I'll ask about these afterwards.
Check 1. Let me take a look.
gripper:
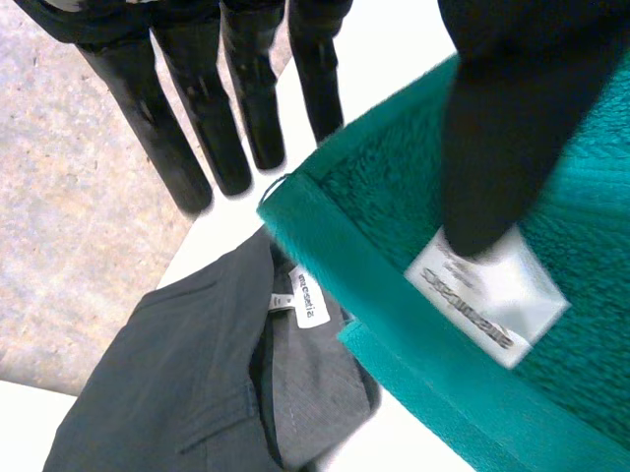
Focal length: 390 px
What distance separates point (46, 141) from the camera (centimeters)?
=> 48.2 centimetres.
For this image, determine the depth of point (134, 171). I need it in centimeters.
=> 53.4 centimetres.
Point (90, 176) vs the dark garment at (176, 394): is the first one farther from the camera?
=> Yes.
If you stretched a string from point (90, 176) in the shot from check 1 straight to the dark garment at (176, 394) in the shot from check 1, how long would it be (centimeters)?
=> 42.6 centimetres.
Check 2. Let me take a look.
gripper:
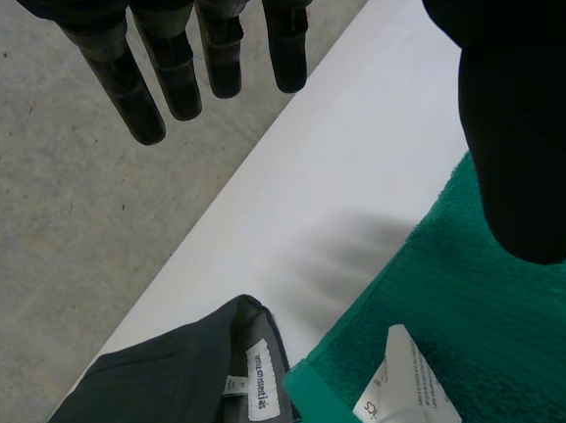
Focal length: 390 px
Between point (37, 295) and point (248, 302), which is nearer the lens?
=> Point (248, 302).
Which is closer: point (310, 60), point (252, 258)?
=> Point (252, 258).
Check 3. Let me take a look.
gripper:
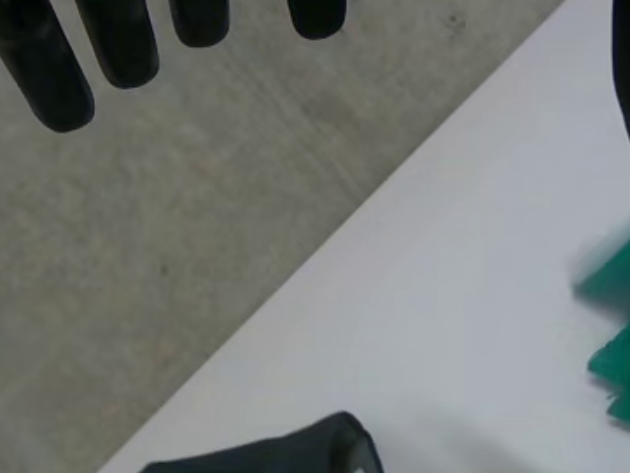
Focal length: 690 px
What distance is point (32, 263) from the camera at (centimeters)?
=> 66.1 centimetres.
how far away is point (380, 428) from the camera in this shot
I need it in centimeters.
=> 40.7 centimetres.
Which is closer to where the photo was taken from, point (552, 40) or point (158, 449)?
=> Point (158, 449).
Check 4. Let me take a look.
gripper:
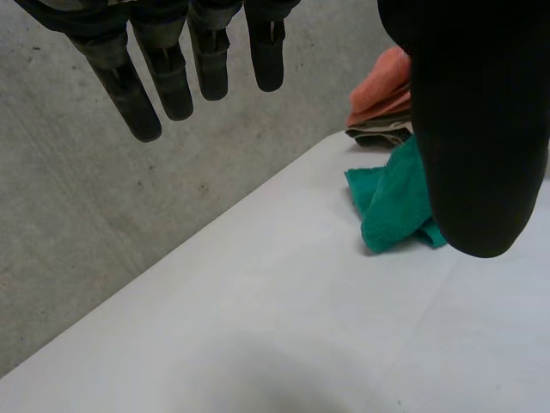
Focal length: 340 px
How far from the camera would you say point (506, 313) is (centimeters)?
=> 25.0 centimetres.
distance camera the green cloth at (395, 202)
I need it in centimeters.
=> 35.5 centimetres.
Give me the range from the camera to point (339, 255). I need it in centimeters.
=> 40.8 centimetres.
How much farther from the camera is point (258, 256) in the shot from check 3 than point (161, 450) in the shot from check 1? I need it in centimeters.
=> 55.5 centimetres.
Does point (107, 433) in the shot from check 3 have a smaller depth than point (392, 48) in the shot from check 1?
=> No.
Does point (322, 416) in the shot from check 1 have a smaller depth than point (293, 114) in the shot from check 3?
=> Yes.
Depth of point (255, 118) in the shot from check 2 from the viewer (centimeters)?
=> 62.9 centimetres.
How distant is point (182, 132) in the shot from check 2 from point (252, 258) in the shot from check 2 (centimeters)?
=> 29.6 centimetres.
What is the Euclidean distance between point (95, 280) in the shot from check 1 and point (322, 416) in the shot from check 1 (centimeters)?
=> 50.3 centimetres.
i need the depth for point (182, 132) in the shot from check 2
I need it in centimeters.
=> 58.4 centimetres.
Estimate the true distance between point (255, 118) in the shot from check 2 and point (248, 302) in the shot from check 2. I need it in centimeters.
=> 41.9 centimetres.
